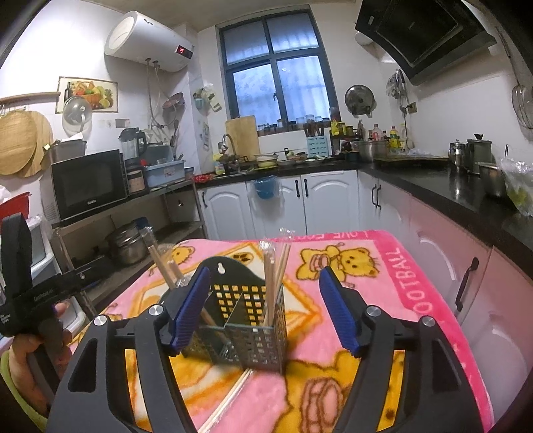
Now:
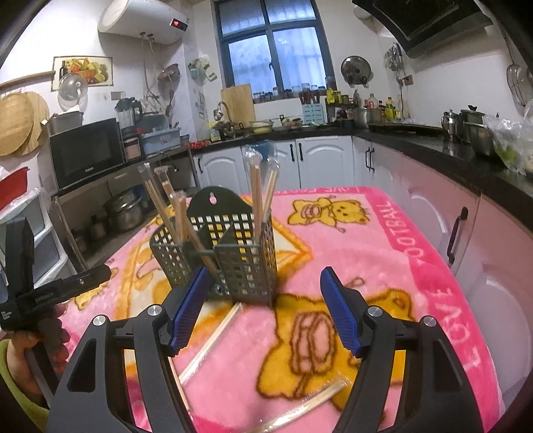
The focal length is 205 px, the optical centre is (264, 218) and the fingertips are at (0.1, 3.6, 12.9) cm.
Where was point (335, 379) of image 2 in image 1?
out of view
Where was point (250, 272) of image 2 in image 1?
[260, 341]
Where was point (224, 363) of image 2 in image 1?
[235, 427]
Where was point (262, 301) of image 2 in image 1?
[272, 369]
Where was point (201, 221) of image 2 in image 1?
[209, 289]
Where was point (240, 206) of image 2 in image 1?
[250, 277]
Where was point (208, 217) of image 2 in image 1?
[216, 286]
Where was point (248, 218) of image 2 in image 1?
[259, 291]
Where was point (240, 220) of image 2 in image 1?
[250, 291]
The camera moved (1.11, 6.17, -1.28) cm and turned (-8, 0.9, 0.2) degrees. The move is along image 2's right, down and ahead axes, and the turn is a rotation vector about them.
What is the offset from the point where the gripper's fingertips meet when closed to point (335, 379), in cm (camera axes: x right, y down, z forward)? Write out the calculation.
In image 1: out of view, so can't triangulate
Depth ≈ 15.6 cm
Right of the camera ≈ 7.5 cm
Down from the camera ≈ 17.0 cm
Offset = (right, down, depth) − fingertips = (7.5, 17.0, 15.6) − (0.1, 3.6, 12.9) = (7.4, 13.4, 2.7) cm
Would closing now pinch that exact spot? no
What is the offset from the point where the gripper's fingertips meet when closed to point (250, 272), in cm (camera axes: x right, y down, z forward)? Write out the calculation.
In image 1: (260, 341)
Lens distortion: too large to triangulate
Depth ≈ 25.4 cm
Right of the camera ≈ -1.8 cm
Down from the camera ≈ 6.9 cm
Offset = (right, down, depth) − fingertips = (-1.8, 6.9, 25.4) − (0.1, 3.6, 12.9) = (-1.9, 3.3, 12.5) cm
Would closing now pinch that exact spot? no
